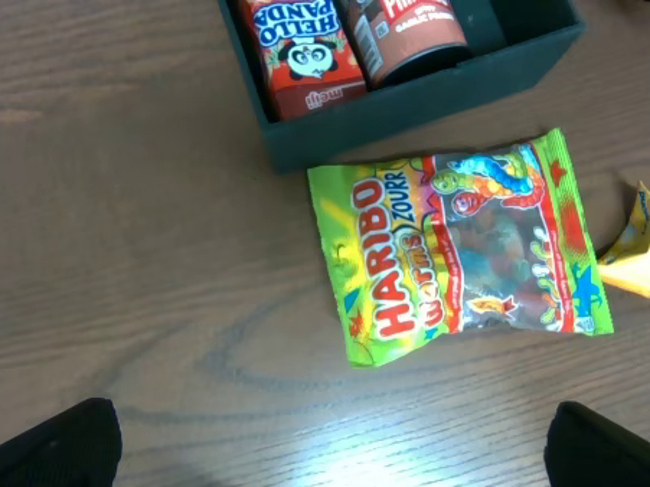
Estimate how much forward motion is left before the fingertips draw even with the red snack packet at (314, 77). 24.6 cm
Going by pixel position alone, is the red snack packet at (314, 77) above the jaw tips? yes
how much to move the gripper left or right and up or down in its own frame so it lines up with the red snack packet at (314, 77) left 1.0 cm / up 4.6 cm
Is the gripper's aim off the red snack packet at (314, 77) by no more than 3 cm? no
